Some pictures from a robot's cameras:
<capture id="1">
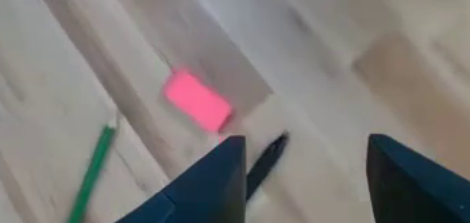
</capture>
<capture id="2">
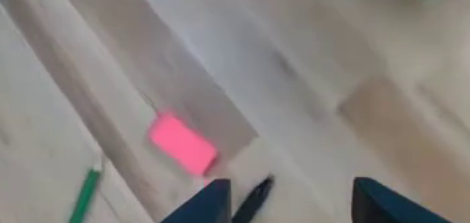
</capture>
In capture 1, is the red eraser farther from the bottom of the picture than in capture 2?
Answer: Yes
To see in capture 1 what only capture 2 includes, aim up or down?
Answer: Up
